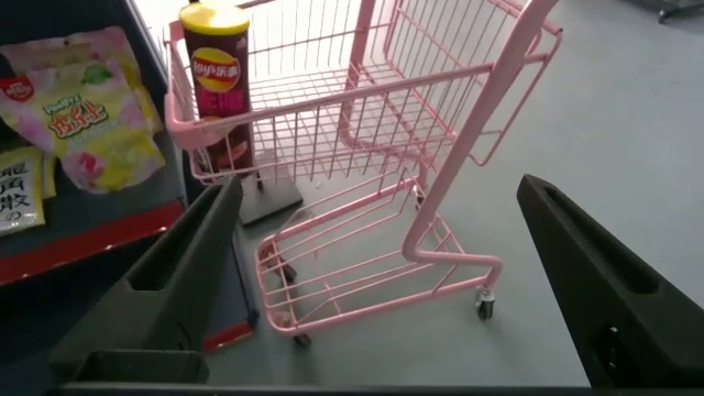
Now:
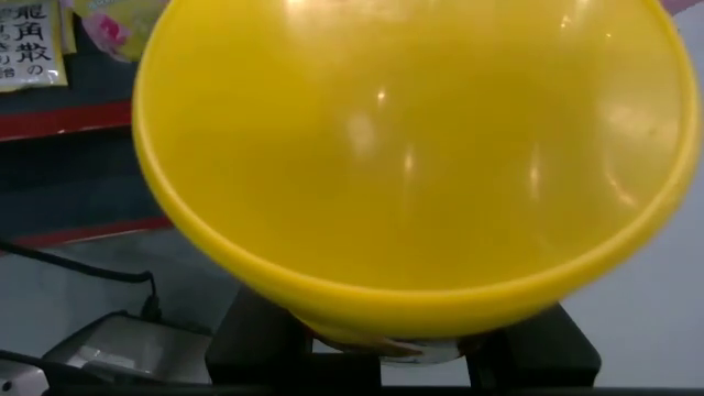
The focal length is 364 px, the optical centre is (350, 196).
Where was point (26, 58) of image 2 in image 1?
[6, 208]
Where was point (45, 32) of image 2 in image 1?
[27, 183]
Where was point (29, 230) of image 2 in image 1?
out of view
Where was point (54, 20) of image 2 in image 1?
[36, 172]
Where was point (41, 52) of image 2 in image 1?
[21, 200]
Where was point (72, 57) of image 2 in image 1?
[51, 200]
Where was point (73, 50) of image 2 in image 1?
[52, 193]
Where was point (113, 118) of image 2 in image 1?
[91, 246]
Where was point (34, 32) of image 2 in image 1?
[16, 185]
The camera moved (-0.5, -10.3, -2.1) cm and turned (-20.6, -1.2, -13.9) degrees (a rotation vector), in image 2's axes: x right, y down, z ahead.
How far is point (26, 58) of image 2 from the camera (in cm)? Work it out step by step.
Same point in image 1: (6, 208)
Lens distortion: small
With the camera's turn undone = (6, 208) rotated by (20.6, 1.2, 13.9) degrees = (11, -17)
Shift in y = -17 - 58 = -75 px
Pixels from centre = -17 - 196 = -213 px
Depth = (focal length * move down - pixels from centre * move ahead) / shift = (364 * (-10.3) - (-213) * (-2.1)) / (-75) = (-3749.2 - 447.3) / (-75) = -4196.5 / (-75) = 56.0 cm
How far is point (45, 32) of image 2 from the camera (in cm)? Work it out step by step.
Same point in image 1: (27, 183)
Lens distortion: small
With the camera's turn undone = (27, 183) rotated by (20.6, 1.2, 13.9) degrees = (32, -42)
Shift in y = -42 - 32 = -74 px
Pixels from centre = -42 - 196 = -238 px
Depth = (focal length * move down - pixels from centre * move ahead) / shift = (364 * (-10.3) - (-238) * (-2.1)) / (-74) = (-3749.2 - 499.8) / (-74) = -4249 / (-74) = 57.4 cm
